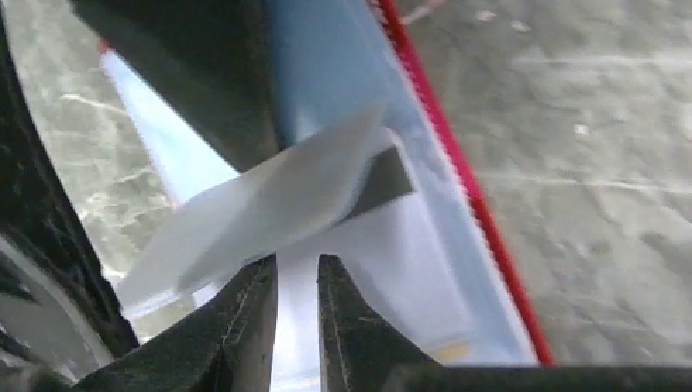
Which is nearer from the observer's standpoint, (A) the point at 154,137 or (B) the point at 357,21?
(B) the point at 357,21

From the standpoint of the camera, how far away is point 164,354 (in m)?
0.082

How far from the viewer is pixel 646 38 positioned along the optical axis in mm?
137

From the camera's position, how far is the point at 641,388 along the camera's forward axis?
33 millimetres

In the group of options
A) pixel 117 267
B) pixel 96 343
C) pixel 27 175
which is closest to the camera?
pixel 27 175

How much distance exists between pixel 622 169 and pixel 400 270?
0.189 ft

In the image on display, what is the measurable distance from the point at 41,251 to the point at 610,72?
12.4 cm

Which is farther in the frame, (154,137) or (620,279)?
(154,137)

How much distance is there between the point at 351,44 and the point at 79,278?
9.3 cm

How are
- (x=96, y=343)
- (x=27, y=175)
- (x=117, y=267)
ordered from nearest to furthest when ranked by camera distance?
(x=27, y=175) < (x=96, y=343) < (x=117, y=267)

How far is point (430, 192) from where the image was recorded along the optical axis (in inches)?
6.21

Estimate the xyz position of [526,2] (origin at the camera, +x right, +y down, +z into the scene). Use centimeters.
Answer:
(4.3, -4.6, 14.7)

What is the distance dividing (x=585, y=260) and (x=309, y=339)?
0.280 ft

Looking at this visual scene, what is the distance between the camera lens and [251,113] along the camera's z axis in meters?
0.171

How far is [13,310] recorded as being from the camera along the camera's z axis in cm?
11.1

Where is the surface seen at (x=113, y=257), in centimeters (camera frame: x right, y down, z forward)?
(-9.4, 2.5, 24.3)

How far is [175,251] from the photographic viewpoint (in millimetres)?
162

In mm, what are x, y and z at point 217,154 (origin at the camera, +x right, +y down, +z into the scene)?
(-39, -13, 185)

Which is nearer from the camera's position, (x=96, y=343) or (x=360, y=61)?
(x=96, y=343)

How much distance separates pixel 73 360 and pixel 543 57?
4.89 inches

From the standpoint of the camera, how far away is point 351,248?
16.3cm

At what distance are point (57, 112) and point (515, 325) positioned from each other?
19.2cm

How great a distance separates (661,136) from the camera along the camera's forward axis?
14.0 centimetres
